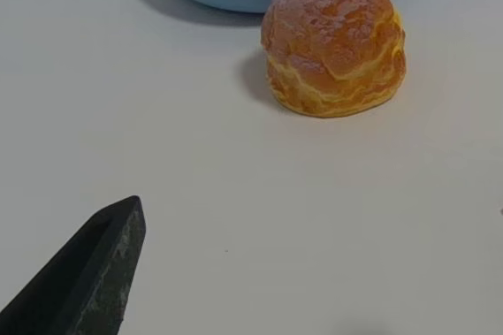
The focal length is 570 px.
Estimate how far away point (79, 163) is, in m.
0.280
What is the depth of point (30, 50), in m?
0.363
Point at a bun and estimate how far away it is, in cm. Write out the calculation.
Location: (331, 20)
Edges: (267, 54), (402, 30)
Apparent size = sqrt((402 - 267)^2 + (54 - 30)^2) = 137 px
True size ≈ 6.7 cm
Depth = focal length * true size / apparent size = 570 * 6.7 / 137 = 27.9 cm
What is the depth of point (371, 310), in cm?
20.7
